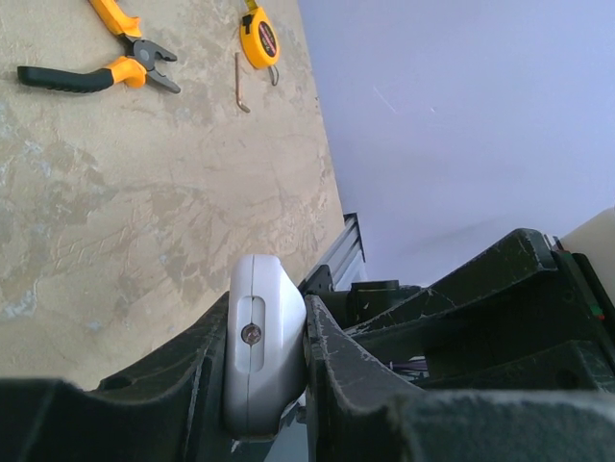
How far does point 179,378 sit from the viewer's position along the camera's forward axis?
0.07m

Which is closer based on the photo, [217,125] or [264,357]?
[264,357]

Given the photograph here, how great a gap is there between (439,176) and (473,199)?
0.223 ft

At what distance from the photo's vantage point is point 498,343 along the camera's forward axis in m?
0.18

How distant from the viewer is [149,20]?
0.33m

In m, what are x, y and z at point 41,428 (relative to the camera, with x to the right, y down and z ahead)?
(-0.022, 0.017, 0.033)

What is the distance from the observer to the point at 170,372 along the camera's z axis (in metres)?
0.08

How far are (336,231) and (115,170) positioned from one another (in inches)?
17.85

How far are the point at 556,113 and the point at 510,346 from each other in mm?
577

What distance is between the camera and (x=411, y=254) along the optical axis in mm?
773

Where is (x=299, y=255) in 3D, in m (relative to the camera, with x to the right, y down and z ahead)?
(-0.011, 0.032, 0.542)

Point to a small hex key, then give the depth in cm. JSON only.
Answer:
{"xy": [237, 81], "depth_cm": 44.2}

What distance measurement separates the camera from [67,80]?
231 millimetres

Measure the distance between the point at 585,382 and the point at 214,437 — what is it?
11.9 cm

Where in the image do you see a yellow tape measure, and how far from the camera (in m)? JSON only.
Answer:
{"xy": [259, 40], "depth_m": 0.457}

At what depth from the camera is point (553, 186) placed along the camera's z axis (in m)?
0.66

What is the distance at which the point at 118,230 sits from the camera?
274mm

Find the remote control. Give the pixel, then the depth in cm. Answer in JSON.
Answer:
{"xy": [264, 351], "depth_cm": 10.3}

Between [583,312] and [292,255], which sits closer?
[583,312]

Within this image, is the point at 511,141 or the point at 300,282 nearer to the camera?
the point at 300,282
